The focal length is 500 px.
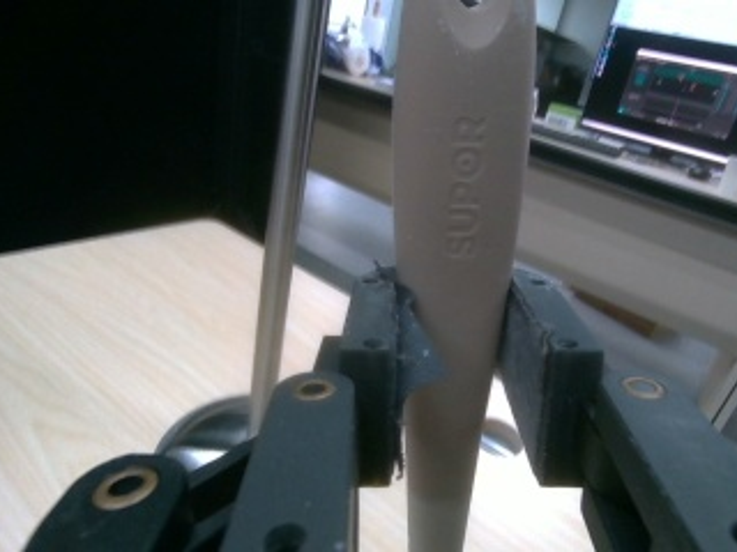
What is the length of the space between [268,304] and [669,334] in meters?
2.155

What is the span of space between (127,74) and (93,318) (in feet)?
3.300

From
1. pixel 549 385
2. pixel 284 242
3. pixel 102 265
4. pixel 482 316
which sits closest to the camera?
pixel 549 385

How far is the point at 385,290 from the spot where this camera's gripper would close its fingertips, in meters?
0.022

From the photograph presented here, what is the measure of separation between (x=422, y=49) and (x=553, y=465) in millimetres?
70

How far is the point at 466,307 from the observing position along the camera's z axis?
0.306ft

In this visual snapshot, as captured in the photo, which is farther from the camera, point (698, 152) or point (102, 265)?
point (698, 152)

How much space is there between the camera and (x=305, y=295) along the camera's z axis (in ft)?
2.010

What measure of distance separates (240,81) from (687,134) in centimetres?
137.0

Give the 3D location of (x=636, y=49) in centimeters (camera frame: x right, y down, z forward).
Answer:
(86.4, -73.0, 154.3)

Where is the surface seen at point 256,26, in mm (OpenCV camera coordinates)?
(-292, -660, 1339)

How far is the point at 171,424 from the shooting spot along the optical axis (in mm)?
408

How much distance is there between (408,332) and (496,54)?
0.159 feet

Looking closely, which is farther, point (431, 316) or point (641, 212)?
point (641, 212)

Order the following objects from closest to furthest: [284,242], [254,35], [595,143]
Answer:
1. [284,242]
2. [254,35]
3. [595,143]

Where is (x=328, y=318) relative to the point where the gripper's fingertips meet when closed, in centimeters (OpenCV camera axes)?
(-6.2, 4.0, 46.5)

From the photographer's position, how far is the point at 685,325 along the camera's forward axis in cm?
136.8

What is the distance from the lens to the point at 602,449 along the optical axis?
0.229ft

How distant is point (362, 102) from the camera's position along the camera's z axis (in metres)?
1.750

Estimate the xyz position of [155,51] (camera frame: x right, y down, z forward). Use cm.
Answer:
(-54.0, -57.2, 130.8)

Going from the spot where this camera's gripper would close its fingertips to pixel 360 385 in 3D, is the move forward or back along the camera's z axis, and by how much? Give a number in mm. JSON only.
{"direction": "back", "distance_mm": 35}

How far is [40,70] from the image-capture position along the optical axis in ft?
3.796

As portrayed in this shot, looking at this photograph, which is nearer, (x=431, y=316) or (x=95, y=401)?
(x=431, y=316)

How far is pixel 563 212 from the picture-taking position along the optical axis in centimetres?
150.2

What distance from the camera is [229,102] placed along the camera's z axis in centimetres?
140.9

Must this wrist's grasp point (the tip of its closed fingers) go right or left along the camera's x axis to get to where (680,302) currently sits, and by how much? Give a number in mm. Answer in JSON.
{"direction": "right", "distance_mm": 873}

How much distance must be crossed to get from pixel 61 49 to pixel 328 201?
65.24 inches
